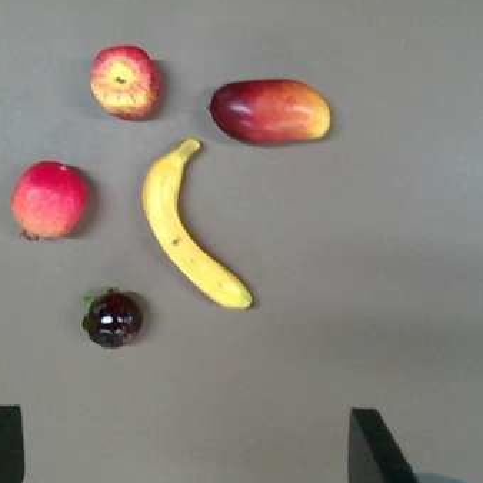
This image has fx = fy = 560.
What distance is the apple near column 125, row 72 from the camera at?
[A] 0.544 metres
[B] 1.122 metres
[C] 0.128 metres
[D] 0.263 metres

[A]

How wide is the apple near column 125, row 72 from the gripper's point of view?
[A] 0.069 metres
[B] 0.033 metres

[A]

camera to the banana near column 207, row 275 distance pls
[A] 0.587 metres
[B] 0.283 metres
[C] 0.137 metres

[A]

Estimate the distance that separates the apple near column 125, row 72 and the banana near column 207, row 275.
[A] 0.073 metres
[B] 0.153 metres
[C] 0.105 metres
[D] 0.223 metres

[D]

